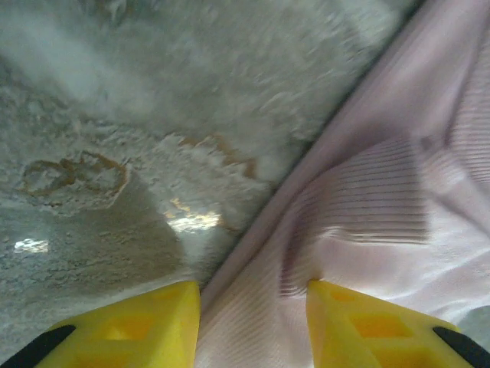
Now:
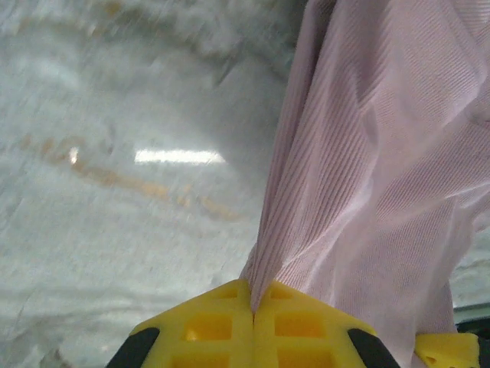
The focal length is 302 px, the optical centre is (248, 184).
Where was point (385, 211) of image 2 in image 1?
out of view
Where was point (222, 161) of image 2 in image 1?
out of view
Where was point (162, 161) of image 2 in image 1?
out of view
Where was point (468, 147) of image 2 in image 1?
out of view
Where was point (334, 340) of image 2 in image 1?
on the gripper
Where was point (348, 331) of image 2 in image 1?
on the gripper
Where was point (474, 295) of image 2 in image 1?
out of view
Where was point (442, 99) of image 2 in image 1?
out of view
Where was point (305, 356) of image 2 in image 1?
on the gripper
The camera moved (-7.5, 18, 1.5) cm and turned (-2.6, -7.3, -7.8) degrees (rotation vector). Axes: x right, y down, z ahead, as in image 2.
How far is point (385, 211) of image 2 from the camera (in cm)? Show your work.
Match in image 1: out of view, so can't triangulate
Depth ≈ 18.6 cm
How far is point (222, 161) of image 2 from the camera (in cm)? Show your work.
Match in image 1: out of view, so can't triangulate
Depth ≈ 16.9 cm
